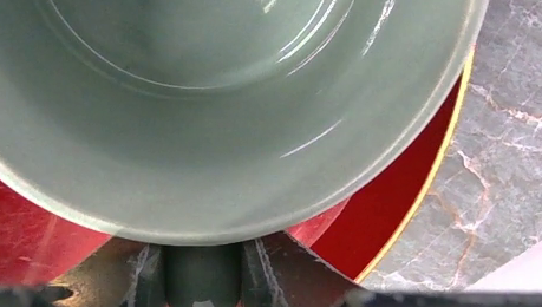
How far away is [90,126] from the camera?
107 mm

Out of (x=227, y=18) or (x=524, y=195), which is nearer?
(x=227, y=18)

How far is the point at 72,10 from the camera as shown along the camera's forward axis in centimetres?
12.3

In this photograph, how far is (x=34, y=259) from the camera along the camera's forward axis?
21.1cm

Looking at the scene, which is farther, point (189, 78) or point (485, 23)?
point (485, 23)

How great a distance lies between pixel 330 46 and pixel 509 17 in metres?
0.095

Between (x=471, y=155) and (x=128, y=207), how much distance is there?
15.8 centimetres

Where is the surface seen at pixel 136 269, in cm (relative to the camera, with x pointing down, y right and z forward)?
(2.0, -2.3, 8.4)

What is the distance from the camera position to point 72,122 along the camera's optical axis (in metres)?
0.104

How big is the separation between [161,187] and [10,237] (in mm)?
137

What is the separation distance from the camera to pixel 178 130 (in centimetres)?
11.9

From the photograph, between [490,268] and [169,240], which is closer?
[169,240]

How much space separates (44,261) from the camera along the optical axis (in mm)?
212

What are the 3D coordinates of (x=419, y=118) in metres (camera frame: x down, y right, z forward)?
(-0.006, 0.026, 0.095)

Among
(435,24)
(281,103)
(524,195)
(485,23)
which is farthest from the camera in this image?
(524,195)

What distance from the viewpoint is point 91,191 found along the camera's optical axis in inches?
3.71

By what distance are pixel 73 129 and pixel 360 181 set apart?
0.059 meters

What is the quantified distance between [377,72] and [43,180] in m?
0.068

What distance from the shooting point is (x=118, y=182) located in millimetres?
99

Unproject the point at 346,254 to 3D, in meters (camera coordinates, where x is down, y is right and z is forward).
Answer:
(0.038, 0.028, 0.197)

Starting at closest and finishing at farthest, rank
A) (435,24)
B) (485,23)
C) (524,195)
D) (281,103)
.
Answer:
(435,24)
(281,103)
(485,23)
(524,195)

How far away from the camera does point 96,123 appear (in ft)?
0.358

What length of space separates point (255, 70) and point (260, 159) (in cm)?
3.4
